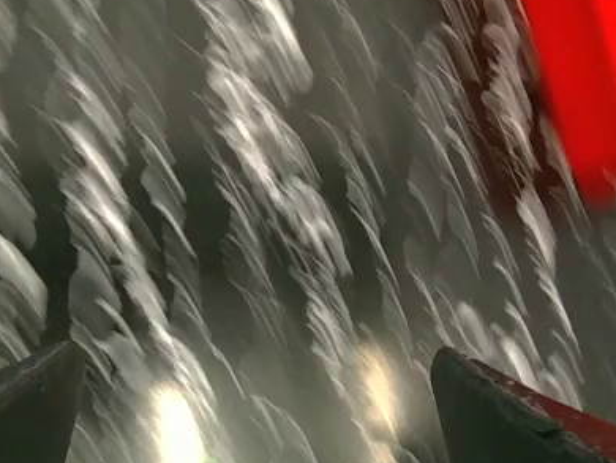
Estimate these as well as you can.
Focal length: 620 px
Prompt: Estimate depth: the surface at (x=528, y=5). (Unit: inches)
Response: That's 20.6 inches.

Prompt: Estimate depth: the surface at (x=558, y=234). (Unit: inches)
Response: That's 19.4 inches.

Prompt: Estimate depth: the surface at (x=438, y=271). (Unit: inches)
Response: That's 17.4 inches.

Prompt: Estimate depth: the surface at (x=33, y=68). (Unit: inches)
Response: That's 14.3 inches.

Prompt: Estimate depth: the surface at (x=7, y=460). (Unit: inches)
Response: That's 4.0 inches.

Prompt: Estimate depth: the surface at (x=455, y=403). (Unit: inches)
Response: That's 5.4 inches.

